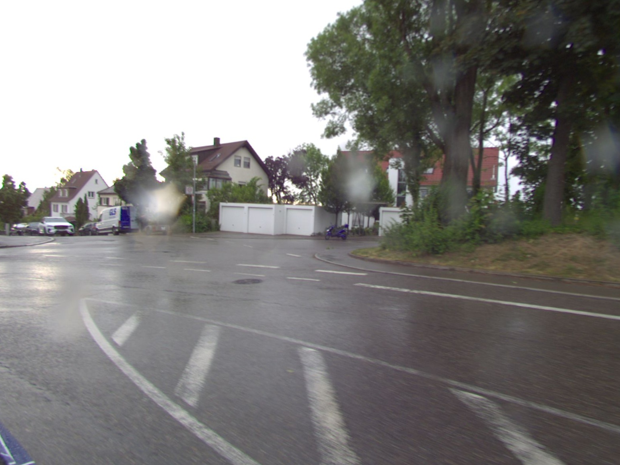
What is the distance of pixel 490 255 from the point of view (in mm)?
10734

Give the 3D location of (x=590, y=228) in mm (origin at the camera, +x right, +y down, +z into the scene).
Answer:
(7400, -88, 10488)

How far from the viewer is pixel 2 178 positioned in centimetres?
4244

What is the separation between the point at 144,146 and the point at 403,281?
30670mm

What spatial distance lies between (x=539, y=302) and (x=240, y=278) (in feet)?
20.9

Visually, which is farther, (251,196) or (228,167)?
(228,167)

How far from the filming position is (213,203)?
36073 mm

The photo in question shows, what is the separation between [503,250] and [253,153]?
131ft

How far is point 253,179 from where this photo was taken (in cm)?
4855

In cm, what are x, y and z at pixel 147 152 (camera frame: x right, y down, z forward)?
(-1393, -667, 3390)

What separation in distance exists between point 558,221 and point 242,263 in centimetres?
1008

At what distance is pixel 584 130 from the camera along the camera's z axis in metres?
13.0

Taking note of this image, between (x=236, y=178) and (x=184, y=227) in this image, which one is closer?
(x=184, y=227)

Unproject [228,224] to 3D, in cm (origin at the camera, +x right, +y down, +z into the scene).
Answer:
(-752, -69, 3651)

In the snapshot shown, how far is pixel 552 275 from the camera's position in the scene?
8790mm

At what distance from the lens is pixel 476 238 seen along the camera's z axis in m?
11.6

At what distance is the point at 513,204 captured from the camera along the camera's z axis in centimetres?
1177

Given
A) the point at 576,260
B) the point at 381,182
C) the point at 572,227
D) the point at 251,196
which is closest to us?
the point at 576,260

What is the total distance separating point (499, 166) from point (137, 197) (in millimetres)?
28092

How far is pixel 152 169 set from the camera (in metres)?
33.6

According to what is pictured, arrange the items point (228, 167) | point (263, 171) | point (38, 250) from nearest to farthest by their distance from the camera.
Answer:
point (38, 250), point (228, 167), point (263, 171)

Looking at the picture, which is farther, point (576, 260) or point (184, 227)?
point (184, 227)

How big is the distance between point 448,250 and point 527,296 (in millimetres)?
4920
